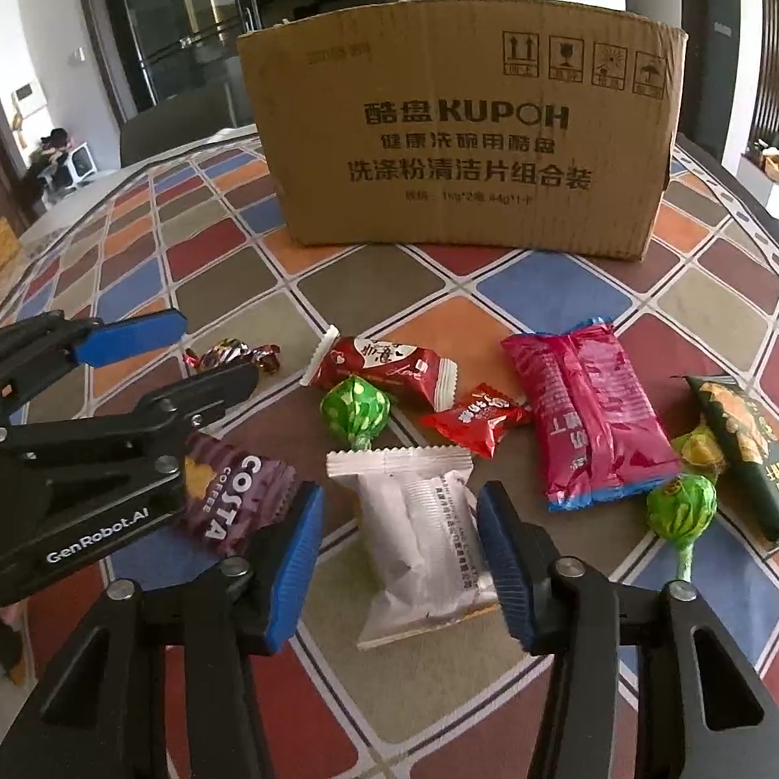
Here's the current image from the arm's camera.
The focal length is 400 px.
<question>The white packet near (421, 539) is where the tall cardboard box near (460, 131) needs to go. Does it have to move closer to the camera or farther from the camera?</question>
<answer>closer</answer>
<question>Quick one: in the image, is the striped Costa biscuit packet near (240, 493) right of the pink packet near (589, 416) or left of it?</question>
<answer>left</answer>
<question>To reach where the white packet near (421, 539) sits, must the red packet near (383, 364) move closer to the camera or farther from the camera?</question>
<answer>closer</answer>
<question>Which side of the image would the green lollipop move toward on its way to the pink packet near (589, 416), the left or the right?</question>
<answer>right</answer>
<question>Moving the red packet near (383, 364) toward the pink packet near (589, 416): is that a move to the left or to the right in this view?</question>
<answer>right</answer>
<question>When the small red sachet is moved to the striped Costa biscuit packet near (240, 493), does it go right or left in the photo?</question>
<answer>left</answer>
